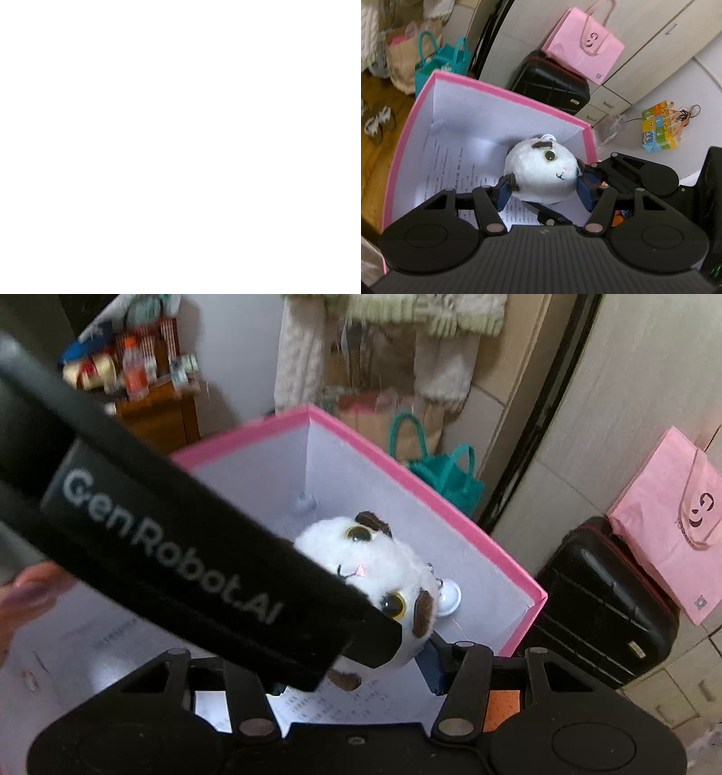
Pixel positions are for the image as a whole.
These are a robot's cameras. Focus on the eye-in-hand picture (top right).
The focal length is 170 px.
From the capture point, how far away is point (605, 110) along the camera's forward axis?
1.174m

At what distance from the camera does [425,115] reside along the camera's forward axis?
14.0cm

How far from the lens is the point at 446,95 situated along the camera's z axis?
159 mm

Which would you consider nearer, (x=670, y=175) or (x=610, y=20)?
(x=670, y=175)

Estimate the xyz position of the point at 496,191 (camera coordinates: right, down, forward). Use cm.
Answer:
(-3.1, 3.4, 10.5)

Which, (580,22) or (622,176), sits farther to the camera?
(580,22)

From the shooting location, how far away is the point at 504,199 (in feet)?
0.369

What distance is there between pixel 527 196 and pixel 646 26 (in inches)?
36.99

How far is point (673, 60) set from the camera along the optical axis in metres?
0.721

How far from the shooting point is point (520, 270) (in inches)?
1.54

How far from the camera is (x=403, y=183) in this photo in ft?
0.319

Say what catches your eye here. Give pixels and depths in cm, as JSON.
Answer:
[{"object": "colourful bag", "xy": [659, 124], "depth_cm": 76.7}, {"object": "pink box", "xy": [505, 93], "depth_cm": 16.9}, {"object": "black suitcase", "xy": [553, 83], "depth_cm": 70.2}, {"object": "round white plush toy", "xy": [542, 174], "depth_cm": 13.2}, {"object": "pink bag", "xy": [584, 47], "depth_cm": 64.1}]

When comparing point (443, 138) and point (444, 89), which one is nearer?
point (444, 89)

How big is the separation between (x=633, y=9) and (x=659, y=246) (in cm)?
89.9

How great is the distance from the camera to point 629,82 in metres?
0.929

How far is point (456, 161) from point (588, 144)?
17.6 centimetres

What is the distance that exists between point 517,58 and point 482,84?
2.489 ft

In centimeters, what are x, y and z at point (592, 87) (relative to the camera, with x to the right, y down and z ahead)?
(30.8, -32.4, 98.7)
